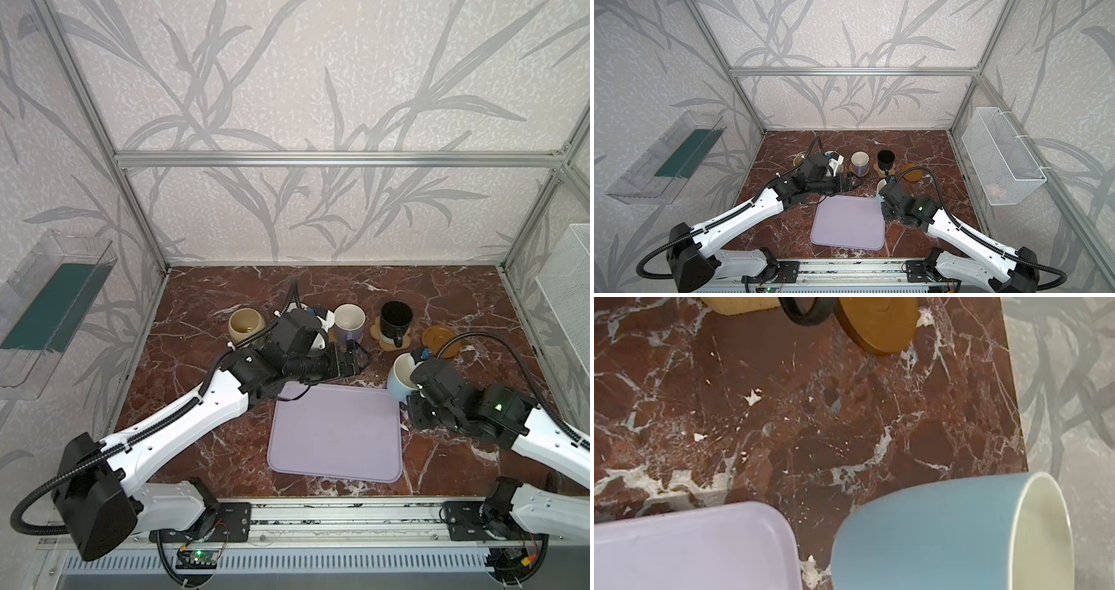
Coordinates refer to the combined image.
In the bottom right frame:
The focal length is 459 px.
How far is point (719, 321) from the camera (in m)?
0.32
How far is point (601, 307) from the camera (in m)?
0.26
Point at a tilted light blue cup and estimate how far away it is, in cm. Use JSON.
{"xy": [930, 567], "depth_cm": 19.6}
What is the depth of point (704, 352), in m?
0.31
